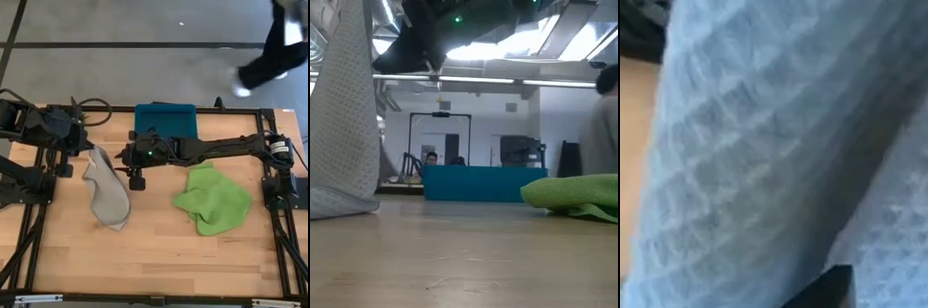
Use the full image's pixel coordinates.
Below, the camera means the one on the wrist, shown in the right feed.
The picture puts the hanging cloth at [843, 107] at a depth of 3.8 inches.
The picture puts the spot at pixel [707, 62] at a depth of 3.7 inches.
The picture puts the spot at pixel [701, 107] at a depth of 3.8 inches.
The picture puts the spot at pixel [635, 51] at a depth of 17.0 inches.
